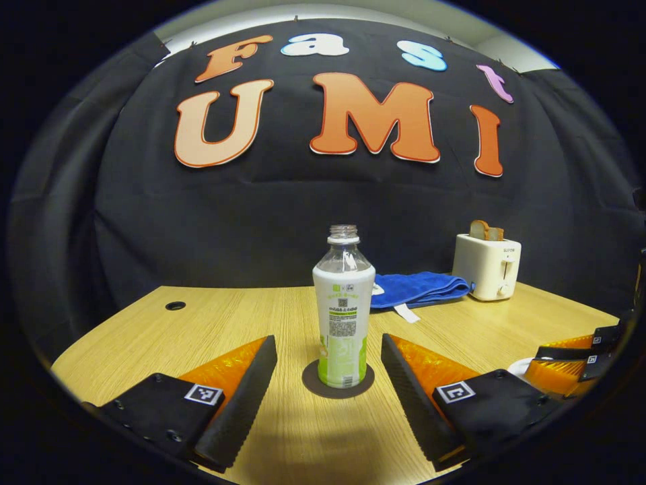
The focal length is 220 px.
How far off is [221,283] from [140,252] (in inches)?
11.76

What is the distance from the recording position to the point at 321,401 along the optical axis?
177mm

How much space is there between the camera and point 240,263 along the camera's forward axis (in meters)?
0.532

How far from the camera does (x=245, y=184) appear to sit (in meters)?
0.479

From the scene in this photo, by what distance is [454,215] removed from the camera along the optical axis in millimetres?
557

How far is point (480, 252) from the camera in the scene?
0.420m

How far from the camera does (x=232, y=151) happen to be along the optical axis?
45.4 centimetres

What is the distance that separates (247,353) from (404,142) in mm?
595

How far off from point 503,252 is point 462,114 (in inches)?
20.67

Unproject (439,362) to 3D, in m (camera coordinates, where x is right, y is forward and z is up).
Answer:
(0.067, 0.092, -0.078)

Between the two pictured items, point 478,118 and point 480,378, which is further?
point 478,118

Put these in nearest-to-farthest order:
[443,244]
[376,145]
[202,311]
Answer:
[202,311]
[376,145]
[443,244]

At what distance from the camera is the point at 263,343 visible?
0.423 feet

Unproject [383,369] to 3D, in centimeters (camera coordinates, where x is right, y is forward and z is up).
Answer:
(8.0, 23.1, -19.1)

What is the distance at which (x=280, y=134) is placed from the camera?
456 millimetres

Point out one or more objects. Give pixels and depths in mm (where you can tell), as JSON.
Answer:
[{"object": "capless water bottle", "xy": [343, 316]}, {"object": "dark coaster", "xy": [333, 393], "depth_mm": 189}]

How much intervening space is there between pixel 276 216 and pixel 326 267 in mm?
357

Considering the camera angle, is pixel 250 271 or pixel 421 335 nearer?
pixel 421 335
